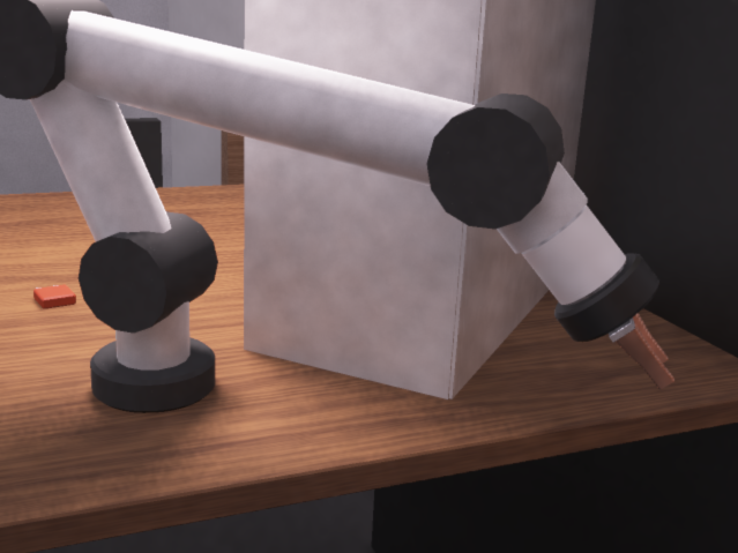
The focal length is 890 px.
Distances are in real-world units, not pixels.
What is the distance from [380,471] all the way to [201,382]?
0.203m

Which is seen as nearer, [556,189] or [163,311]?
[556,189]

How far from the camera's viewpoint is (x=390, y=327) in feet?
2.988

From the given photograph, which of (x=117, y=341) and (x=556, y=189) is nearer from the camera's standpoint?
(x=556, y=189)

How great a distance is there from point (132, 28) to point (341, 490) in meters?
0.445

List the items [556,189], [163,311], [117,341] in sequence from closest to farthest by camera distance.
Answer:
1. [556,189]
2. [163,311]
3. [117,341]

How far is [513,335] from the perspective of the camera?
108.0cm

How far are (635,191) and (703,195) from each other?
12.5cm

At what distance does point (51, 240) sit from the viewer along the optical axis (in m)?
1.359

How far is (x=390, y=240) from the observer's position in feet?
2.900

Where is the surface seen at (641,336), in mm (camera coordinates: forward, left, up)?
(691, -212, -47)

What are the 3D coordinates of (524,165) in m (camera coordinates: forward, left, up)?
(0.659, -0.116, 0.082)

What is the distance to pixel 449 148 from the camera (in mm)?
673

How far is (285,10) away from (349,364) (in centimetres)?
36.7

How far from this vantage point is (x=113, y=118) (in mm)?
820

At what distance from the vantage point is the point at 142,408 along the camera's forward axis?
840 millimetres

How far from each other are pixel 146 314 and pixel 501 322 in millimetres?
423

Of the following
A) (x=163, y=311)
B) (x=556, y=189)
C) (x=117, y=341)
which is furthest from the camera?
(x=117, y=341)

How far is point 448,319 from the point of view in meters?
0.880

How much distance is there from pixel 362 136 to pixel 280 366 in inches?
13.37

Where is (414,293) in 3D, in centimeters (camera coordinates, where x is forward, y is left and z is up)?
(88.9, -4.5, -1.7)

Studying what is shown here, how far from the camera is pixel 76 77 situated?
78.7 cm
